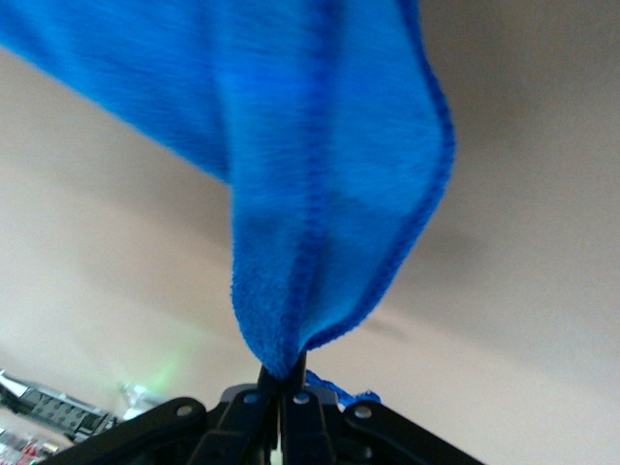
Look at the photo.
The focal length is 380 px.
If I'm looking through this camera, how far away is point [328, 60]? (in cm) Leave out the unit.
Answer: 10.4
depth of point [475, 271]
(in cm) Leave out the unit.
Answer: 15.1
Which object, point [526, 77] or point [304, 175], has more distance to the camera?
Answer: point [304, 175]
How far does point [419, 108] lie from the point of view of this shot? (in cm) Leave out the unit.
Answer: 10.9
